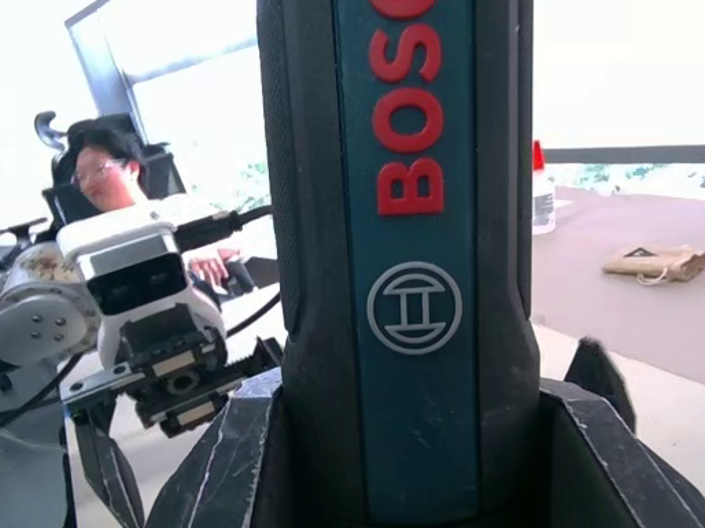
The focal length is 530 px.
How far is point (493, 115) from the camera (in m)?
0.064
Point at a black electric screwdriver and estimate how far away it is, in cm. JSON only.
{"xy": [399, 99], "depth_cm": 6.3}
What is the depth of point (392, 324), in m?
0.068
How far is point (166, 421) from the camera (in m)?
0.260
